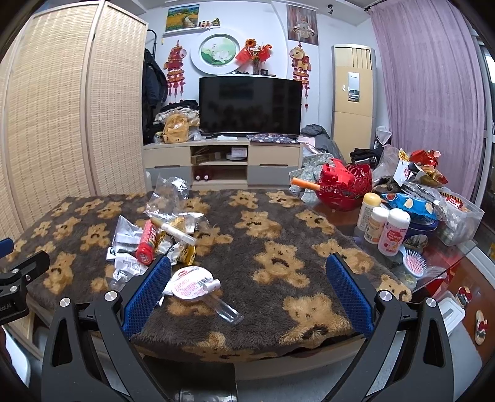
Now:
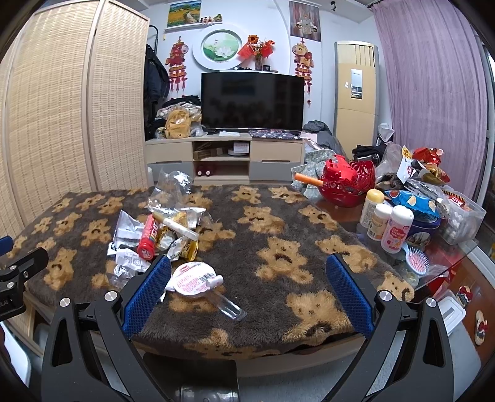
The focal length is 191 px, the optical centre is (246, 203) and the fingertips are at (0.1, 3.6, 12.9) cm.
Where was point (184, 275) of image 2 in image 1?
[182, 279]
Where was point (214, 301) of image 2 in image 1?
[212, 305]
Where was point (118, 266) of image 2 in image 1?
[117, 270]
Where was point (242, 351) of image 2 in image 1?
[239, 354]
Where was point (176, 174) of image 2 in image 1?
[174, 180]
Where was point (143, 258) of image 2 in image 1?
[142, 262]
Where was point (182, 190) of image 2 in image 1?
[180, 195]
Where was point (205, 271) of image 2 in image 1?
[203, 275]
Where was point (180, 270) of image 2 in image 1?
[178, 274]
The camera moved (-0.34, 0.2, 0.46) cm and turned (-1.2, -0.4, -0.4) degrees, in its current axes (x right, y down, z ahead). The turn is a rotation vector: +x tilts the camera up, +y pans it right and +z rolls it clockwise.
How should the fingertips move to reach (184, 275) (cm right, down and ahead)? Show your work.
Match in image 1: (182, 279)
Lens distortion: too large to triangulate
Depth ≈ 27.7 cm
Right of the camera ≈ -9.9 cm
Down from the camera ≈ 11.4 cm
Offset = (right, down, depth) - fingertips = (-9.9, 11.4, 27.7) - (0.1, 3.6, 12.9) = (-10.0, 7.8, 14.8) cm
Would the fingertips close on that exact spot? no
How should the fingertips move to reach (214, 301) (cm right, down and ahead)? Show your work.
Match in image 1: (212, 305)
Lens distortion: too large to triangulate
Depth ≈ 25.1 cm
Right of the camera ≈ -4.8 cm
Down from the camera ≈ 14.5 cm
Offset = (right, down, depth) - fingertips = (-4.8, 14.5, 25.1) - (0.1, 3.6, 12.9) = (-4.9, 10.9, 12.2) cm
Would the fingertips close on that exact spot? no
